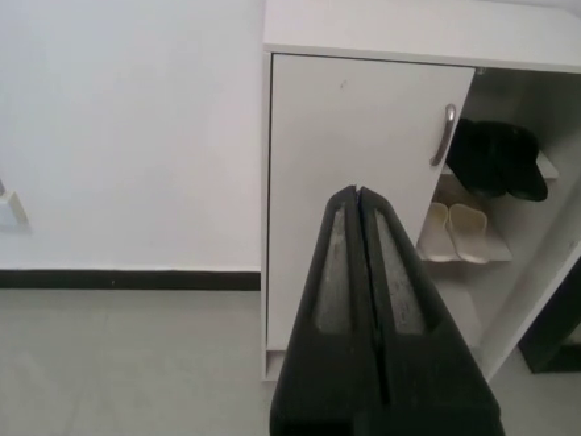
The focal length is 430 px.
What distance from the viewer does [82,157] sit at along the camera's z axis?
0.884 m

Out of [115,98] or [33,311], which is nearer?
[115,98]

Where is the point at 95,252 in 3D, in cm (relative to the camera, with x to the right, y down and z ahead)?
(-46.2, 8.1, 106.2)

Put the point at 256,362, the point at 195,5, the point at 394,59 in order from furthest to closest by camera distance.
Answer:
the point at 256,362, the point at 195,5, the point at 394,59

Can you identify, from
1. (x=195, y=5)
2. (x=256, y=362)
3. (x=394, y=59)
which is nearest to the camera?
(x=394, y=59)

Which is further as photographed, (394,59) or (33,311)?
(33,311)

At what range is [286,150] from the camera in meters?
0.546

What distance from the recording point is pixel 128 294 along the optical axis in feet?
3.701

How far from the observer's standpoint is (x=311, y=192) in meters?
0.596

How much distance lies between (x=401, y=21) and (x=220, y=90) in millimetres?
358

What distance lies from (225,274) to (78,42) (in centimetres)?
59.7

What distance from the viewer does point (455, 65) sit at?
1.606 feet

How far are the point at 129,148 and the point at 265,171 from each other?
0.434 m

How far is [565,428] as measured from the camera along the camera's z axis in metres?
0.928

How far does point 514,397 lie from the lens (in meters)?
0.973

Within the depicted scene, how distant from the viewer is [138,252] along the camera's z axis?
1.065 meters

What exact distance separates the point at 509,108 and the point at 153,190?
75.1 centimetres

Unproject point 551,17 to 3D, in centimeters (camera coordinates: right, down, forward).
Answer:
(41.2, -31.7, 65.2)

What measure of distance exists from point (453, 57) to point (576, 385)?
93.8cm

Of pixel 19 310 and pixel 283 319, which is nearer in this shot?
pixel 283 319

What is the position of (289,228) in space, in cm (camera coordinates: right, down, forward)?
(-0.1, 1.5, 63.6)

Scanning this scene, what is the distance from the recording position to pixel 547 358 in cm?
95.0

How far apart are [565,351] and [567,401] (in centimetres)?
13.3
